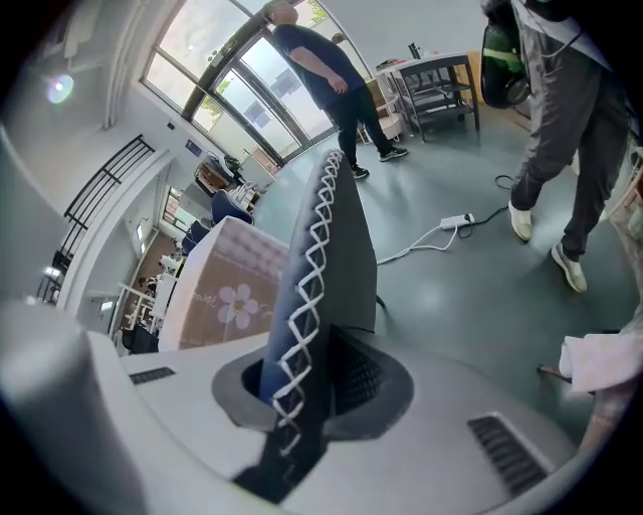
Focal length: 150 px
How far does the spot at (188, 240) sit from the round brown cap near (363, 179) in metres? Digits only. not in this picture
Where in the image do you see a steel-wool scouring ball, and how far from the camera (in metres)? not in frame
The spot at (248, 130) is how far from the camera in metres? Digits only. 2.57
